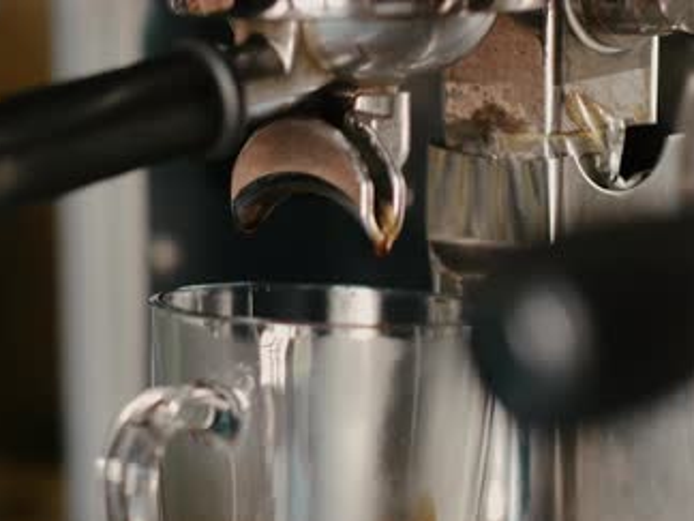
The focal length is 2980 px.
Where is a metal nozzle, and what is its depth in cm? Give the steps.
Position in the image: (320, 174)
Edges: (236, 159), (405, 189)
Span in pixels = √((405 − 236)² + (189 − 159)²) = 172 px
Physical span ≈ 4.0 cm
Distance = focal length × physical span ÷ span in pixels = 2980 × 4.0 ÷ 172 = 69.3 cm
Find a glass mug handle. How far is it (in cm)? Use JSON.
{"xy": [144, 511], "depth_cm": 68.3}
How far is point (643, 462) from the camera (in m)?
0.75
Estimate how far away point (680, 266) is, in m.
0.62
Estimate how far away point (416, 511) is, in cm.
70.8
